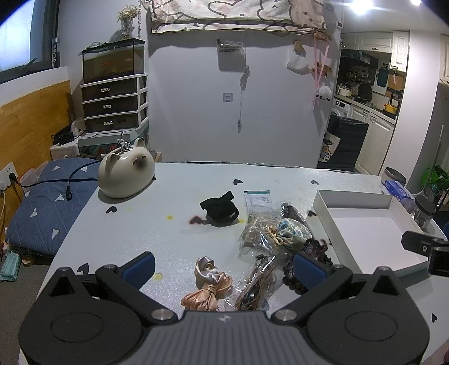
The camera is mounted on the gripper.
Operator: Work out whether the black velvet scrunchie @ (x=220, y=209) or the pink satin scrunchie @ (x=203, y=299) is the more distant one.
Robot: The black velvet scrunchie
Operator: Width of the black velvet scrunchie @ (x=220, y=209) please.
Robot: 62 millimeters
Operator: i need the depth for the white shallow box @ (x=365, y=226)
Robot: 471 millimeters
